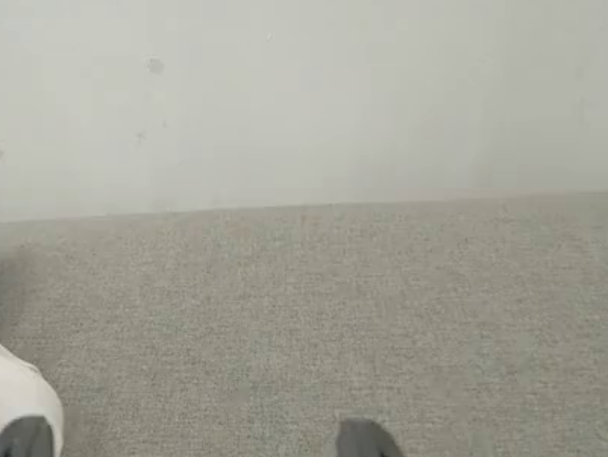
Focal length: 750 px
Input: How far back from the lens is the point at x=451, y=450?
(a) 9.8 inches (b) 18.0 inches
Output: a
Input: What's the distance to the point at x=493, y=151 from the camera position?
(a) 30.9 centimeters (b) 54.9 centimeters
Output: b
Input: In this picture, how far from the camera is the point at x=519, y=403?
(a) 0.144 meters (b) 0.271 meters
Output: b
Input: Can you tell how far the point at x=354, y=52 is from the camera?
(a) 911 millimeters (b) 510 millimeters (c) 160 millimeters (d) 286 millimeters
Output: b
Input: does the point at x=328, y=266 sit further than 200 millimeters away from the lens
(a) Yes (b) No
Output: a
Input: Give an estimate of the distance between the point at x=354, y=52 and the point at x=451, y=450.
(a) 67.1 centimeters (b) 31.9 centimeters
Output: b
